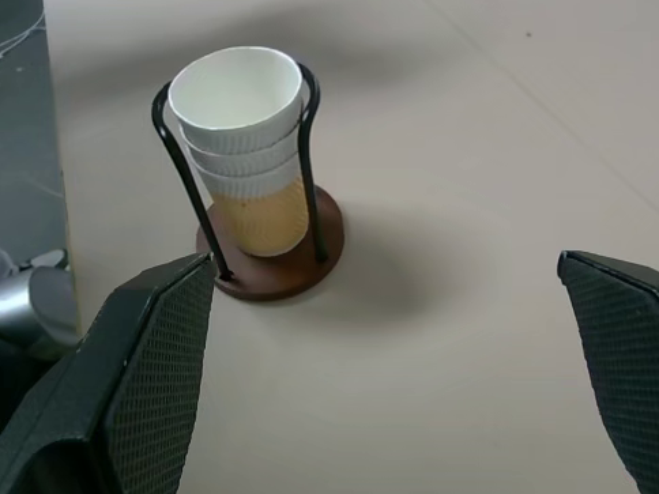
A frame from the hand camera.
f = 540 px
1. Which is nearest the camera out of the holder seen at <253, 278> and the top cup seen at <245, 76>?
top cup
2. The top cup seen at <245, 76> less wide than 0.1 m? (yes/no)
yes
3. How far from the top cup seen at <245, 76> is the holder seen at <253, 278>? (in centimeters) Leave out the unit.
13.2
